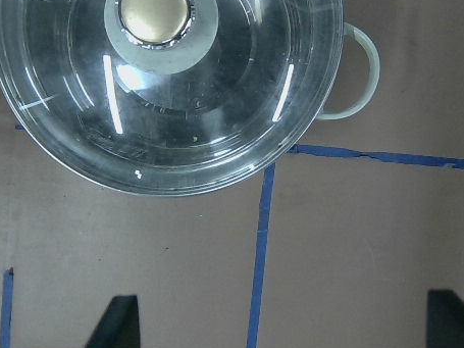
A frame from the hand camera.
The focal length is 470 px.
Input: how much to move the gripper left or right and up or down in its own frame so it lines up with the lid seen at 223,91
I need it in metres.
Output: 0.031 m left and 0.064 m up
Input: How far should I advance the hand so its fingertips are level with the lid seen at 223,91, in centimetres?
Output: ~26.0 cm
